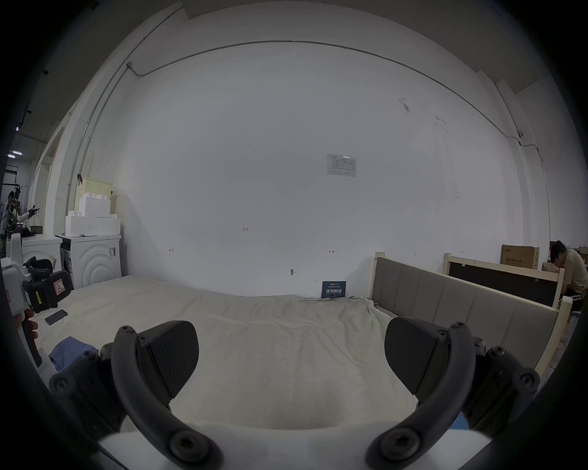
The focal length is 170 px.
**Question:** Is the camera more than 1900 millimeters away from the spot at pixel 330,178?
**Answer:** no

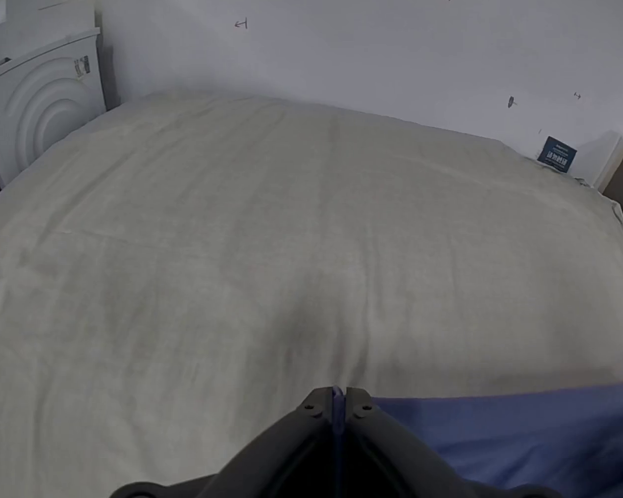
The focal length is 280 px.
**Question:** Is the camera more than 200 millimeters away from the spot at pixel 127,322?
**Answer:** yes

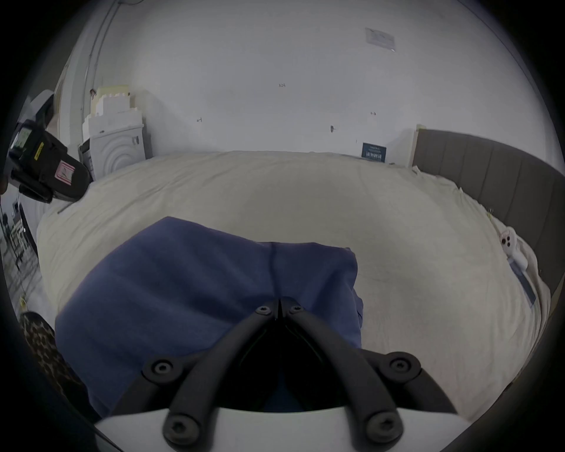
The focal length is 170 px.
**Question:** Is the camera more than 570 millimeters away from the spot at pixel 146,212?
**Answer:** no

